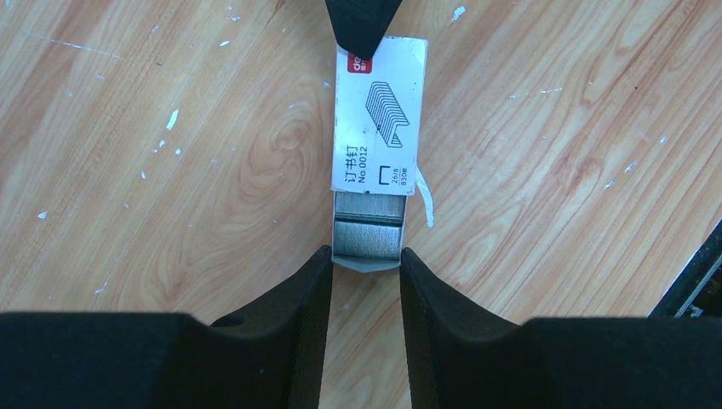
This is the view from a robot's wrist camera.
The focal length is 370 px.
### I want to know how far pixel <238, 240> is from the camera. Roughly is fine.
15 centimetres, roughly.

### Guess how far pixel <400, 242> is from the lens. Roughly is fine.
14 centimetres, roughly.

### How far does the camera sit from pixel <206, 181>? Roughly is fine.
That's 15 centimetres.

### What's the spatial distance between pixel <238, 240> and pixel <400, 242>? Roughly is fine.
I get 7 centimetres.

